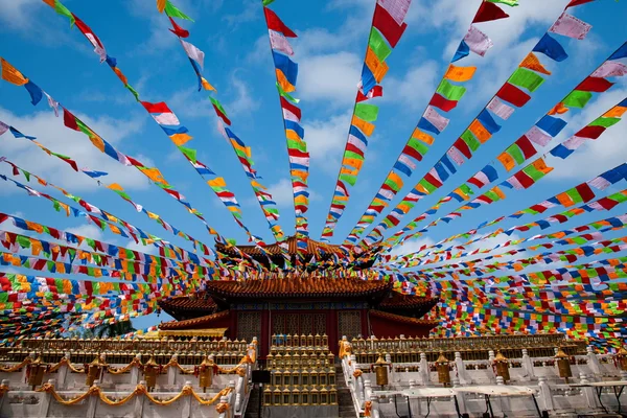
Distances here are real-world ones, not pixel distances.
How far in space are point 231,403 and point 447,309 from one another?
1748 centimetres

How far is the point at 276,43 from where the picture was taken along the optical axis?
643 cm

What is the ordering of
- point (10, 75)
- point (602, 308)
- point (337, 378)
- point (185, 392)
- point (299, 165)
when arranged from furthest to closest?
point (602, 308)
point (337, 378)
point (299, 165)
point (185, 392)
point (10, 75)

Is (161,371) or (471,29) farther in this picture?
(161,371)

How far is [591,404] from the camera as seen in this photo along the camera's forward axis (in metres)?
9.23

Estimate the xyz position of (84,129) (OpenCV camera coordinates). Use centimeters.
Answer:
(-453, -158, 788)

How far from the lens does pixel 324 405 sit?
9.62m

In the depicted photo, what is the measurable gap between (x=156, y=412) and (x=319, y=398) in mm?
3804

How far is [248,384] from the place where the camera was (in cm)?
1048

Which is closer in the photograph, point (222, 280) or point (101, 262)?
point (101, 262)

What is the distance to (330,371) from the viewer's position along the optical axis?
10.4 meters

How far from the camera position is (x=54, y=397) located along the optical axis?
25.9 feet

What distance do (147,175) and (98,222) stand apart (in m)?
3.03

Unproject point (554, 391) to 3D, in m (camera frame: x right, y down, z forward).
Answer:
(5.60, 4.24, 9.28)

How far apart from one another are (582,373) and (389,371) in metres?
5.23

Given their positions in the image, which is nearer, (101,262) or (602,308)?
(101,262)

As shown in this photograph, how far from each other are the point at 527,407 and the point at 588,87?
6952 mm

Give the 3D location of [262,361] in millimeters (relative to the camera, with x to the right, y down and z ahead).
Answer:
(-2104, 6313, 16578)

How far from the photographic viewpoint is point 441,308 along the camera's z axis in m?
23.7

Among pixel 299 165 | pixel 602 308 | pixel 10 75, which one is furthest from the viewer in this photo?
pixel 602 308

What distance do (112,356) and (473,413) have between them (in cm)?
944

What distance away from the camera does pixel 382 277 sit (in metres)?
21.1

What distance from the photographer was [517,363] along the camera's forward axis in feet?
34.9
